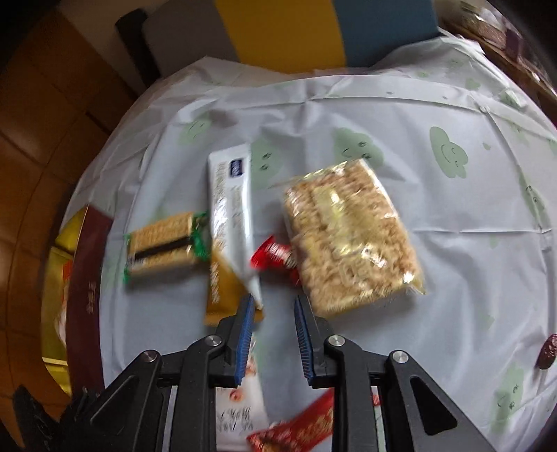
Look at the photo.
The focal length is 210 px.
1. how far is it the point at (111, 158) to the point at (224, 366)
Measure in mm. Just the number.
542
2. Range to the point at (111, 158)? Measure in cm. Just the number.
37.3
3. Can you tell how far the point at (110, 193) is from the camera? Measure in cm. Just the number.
29.4
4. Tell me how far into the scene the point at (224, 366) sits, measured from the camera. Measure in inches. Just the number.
2.7
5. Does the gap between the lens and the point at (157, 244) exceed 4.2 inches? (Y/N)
Y
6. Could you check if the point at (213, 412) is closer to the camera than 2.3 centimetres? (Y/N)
N
